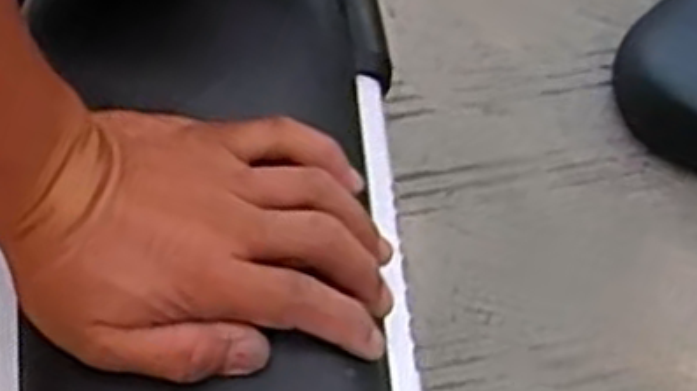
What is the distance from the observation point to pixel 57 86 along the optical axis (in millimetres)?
464

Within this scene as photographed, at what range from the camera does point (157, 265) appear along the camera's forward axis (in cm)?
46.1

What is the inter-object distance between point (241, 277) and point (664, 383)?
2.433ft

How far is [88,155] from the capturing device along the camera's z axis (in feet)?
1.555

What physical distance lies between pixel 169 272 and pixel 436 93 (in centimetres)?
84.3

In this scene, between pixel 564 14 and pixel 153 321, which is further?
pixel 564 14

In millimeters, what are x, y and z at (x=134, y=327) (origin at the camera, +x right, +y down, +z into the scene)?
(-88, 54, 463)

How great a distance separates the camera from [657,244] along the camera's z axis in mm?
1188

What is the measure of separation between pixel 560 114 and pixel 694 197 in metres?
0.170

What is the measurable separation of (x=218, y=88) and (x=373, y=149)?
3.28 inches

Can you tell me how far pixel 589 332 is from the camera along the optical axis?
1.140m

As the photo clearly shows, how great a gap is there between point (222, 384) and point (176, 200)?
82 mm

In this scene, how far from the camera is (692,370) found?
1.109m

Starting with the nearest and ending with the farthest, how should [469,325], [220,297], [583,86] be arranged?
[220,297] < [469,325] < [583,86]

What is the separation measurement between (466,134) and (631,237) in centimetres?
21.0

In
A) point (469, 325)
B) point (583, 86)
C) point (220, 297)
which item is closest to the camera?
point (220, 297)

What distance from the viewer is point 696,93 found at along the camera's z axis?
3.954ft

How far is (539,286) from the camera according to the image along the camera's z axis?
1.171 m

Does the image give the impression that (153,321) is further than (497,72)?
No

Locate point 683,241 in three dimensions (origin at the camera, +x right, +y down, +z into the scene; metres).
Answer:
(0.348, 0.048, 1.187)

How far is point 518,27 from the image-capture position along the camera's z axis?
4.343 ft

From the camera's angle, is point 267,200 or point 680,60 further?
point 680,60

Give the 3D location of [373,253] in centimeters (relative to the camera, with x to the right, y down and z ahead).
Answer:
(1.1, 2.6, 50.1)
